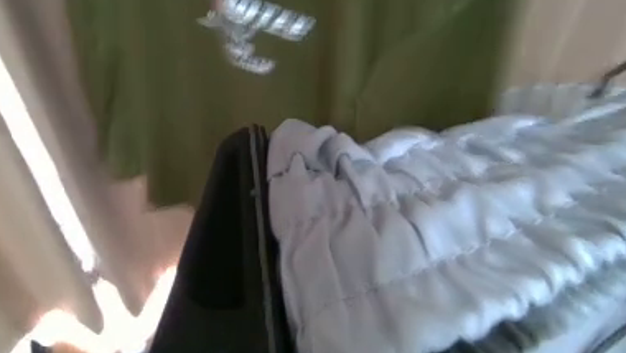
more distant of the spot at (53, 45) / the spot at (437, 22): the spot at (53, 45)
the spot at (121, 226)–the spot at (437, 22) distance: 70.2 cm
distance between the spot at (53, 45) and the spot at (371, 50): 41.1 cm
